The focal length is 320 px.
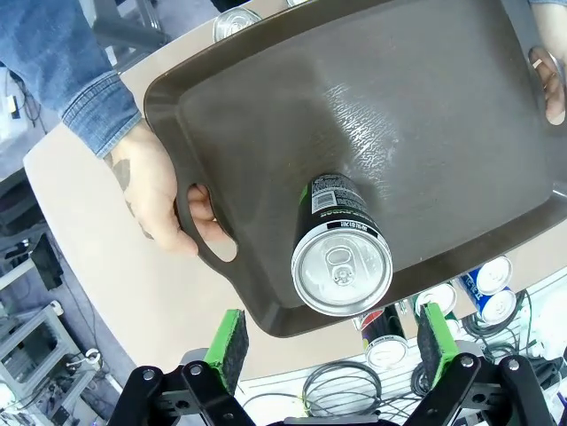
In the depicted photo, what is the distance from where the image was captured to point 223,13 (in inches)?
10.56

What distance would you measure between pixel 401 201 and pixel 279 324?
0.191 m

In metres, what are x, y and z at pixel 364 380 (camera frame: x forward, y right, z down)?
(0.733, 0.211, 0.419)

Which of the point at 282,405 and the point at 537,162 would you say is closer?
the point at 537,162

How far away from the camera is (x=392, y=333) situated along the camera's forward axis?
1.157 ft

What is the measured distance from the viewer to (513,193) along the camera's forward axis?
29.3 cm

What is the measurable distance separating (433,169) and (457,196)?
0.041m

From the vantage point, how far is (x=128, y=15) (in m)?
1.053

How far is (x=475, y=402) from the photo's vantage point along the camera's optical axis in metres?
0.079

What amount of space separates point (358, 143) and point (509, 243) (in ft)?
0.647

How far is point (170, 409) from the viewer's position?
93 mm

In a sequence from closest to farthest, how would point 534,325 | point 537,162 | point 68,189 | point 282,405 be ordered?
point 537,162
point 68,189
point 534,325
point 282,405

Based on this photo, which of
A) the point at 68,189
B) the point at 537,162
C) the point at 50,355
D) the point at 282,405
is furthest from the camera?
the point at 50,355

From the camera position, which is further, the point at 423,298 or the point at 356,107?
the point at 423,298

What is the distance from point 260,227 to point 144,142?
15.0cm

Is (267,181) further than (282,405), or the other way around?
(282,405)

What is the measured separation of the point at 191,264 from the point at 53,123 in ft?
5.003

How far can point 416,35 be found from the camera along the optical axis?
0.253m

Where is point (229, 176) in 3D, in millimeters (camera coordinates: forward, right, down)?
(320, -53, -41)

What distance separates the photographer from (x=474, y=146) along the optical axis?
0.928ft

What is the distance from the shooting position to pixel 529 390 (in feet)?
0.209

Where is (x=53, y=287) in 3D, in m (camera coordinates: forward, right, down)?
(1.676, -1.483, 0.462)

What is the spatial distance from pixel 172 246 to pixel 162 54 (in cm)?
30.6
